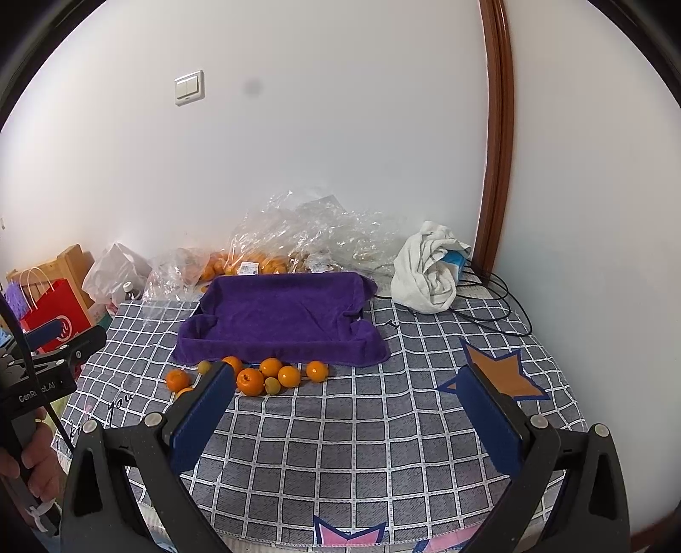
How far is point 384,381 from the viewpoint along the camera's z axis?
14.57 inches

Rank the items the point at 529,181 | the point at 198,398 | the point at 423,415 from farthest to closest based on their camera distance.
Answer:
1. the point at 529,181
2. the point at 423,415
3. the point at 198,398

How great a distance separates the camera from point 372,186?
629 mm

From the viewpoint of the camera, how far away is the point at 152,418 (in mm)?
59

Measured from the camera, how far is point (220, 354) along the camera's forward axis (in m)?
0.398

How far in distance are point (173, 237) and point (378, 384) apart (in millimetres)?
715

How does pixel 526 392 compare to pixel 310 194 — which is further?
pixel 310 194

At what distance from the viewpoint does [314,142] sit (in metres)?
0.563

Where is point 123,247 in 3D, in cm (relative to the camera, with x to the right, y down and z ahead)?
(-78.4, -14.8, 66.4)

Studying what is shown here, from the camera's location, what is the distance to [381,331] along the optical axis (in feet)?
1.533

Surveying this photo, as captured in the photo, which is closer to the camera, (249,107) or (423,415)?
(423,415)

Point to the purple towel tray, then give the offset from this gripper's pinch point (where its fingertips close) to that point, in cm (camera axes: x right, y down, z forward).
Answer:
[280,315], offset (-12.9, 1.5, 37.3)

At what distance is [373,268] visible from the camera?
0.628 metres

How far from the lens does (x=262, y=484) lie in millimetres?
239

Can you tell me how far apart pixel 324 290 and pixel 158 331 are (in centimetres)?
38.2

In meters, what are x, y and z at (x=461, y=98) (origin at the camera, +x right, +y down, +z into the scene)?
(0.295, -0.489, 0.493)

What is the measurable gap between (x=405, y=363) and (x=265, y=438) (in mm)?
234

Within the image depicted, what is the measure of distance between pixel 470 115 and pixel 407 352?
0.608 metres
